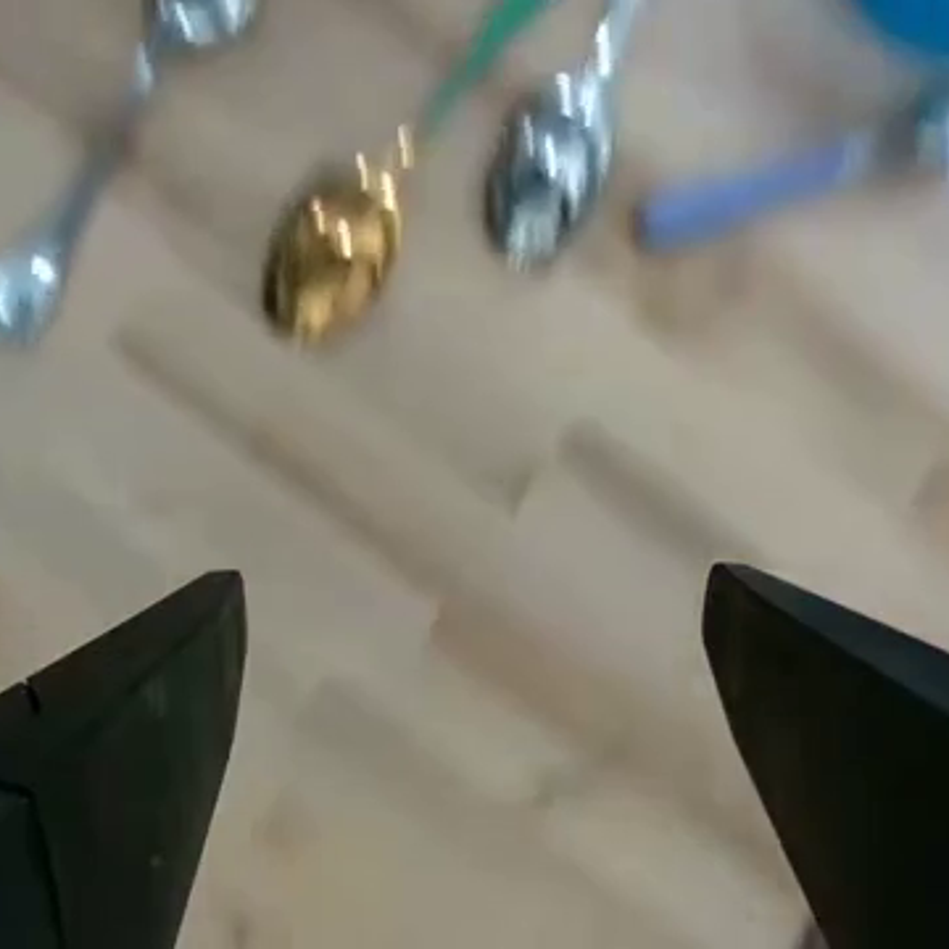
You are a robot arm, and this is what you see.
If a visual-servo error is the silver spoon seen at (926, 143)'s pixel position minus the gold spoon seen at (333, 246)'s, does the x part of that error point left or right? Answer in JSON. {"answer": "right"}
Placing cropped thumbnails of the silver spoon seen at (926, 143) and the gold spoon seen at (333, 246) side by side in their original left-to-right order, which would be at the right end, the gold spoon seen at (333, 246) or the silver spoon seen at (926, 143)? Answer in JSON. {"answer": "the silver spoon"}
